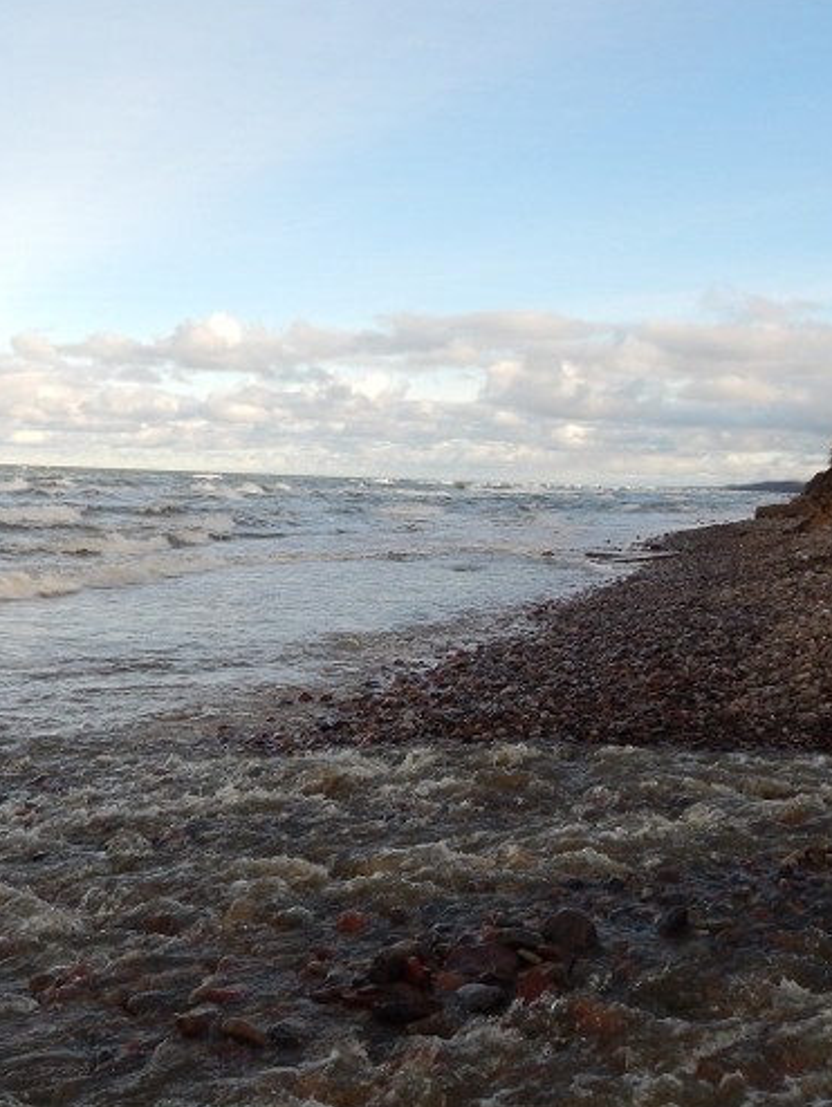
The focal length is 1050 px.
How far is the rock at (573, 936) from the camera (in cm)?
520.3
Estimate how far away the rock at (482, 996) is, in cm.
467.2
